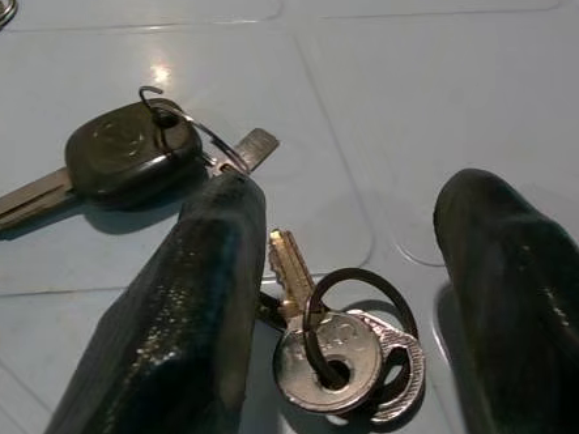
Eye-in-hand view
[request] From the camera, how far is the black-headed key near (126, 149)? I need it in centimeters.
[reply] 13.1 cm
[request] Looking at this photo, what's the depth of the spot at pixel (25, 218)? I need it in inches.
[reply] 5.1 in
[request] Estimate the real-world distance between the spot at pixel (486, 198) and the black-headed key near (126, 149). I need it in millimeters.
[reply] 86 mm
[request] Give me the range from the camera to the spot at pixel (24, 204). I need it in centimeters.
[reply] 13.2 cm
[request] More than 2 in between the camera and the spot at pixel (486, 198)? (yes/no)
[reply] Yes
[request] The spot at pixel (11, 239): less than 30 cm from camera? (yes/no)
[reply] Yes
